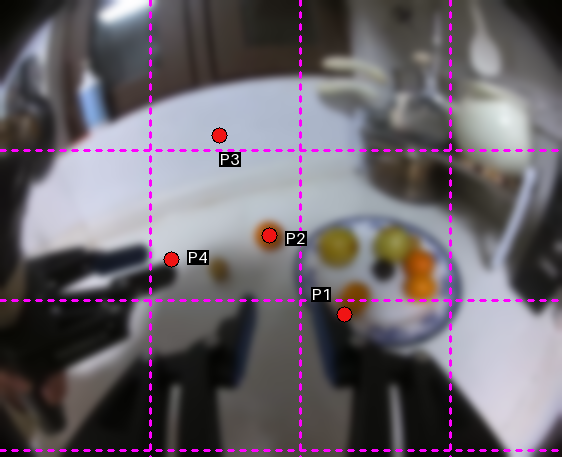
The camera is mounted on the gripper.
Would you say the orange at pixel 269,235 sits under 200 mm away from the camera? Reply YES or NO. NO
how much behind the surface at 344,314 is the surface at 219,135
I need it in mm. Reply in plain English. By about 180 mm.
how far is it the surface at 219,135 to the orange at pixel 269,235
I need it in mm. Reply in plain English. That's roughly 252 mm.
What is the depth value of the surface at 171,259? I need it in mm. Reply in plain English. 310 mm, roughly.
